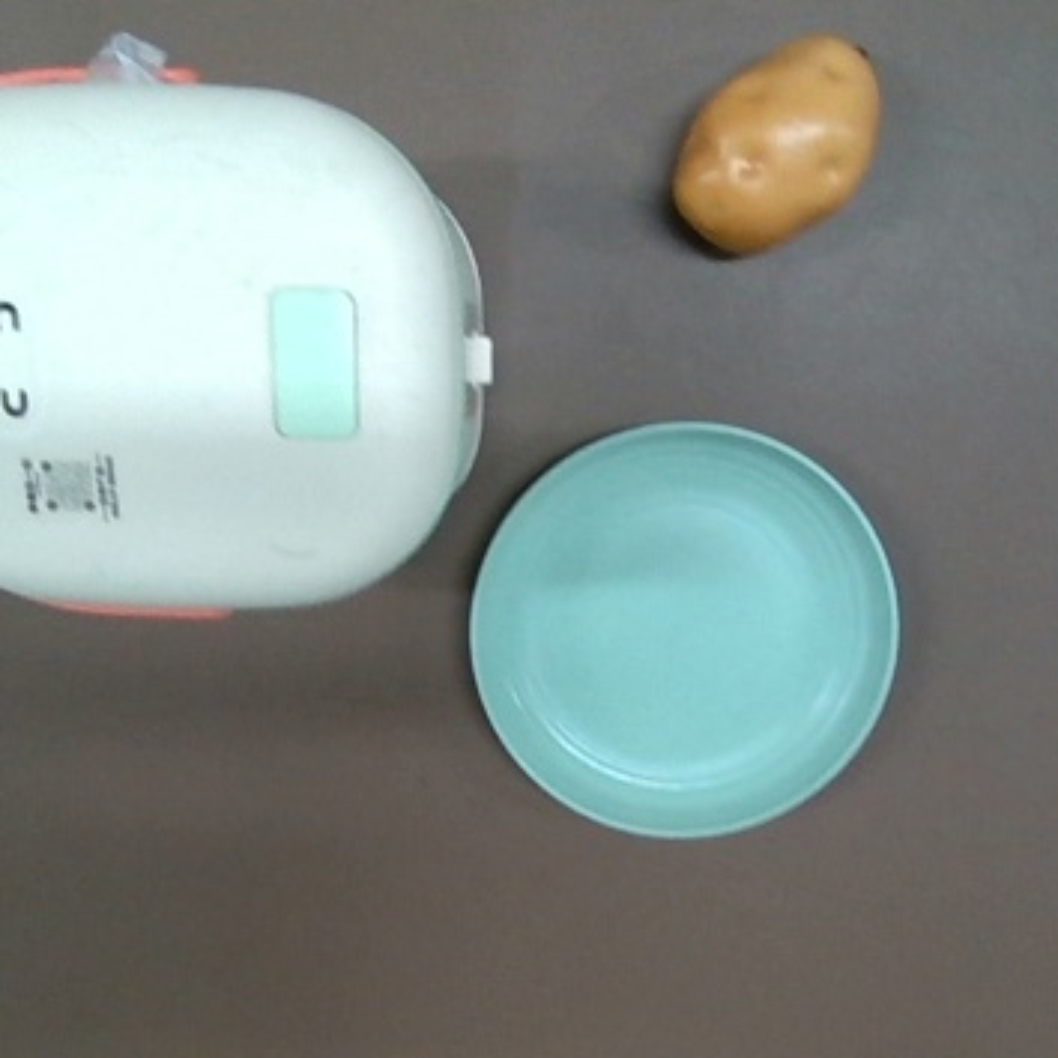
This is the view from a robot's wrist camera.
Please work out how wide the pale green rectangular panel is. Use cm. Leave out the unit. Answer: 2.5
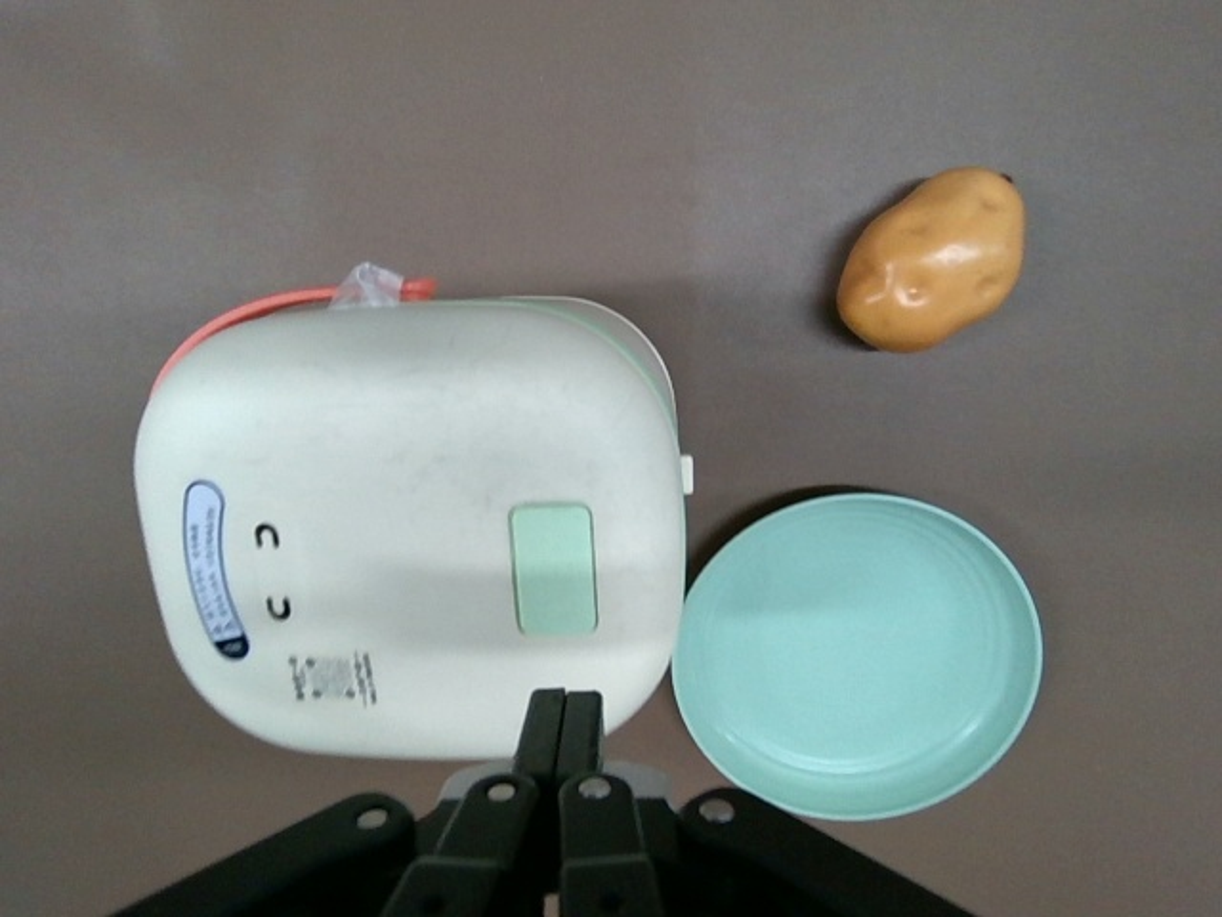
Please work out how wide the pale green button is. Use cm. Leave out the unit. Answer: 2.6
